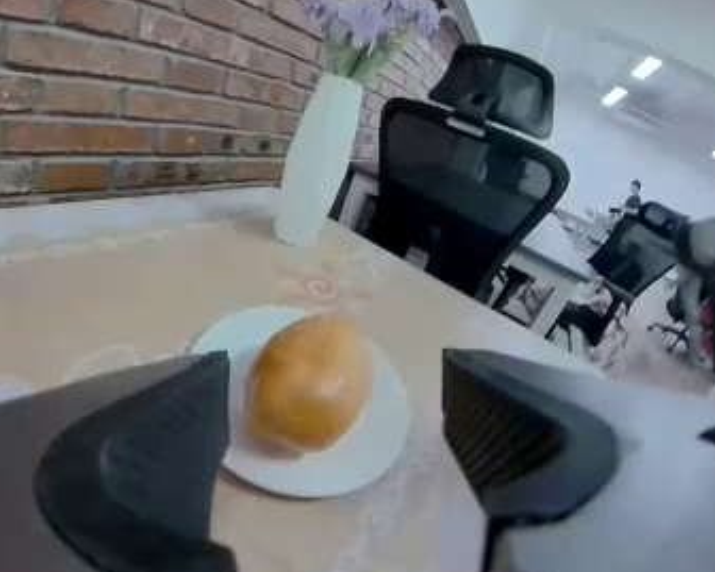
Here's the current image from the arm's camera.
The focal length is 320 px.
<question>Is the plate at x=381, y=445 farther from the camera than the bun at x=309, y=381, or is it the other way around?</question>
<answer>the plate</answer>
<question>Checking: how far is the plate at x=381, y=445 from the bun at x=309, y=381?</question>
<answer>roughly 8.5 cm</answer>
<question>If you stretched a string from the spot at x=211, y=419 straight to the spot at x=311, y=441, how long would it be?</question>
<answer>roughly 8.8 cm</answer>
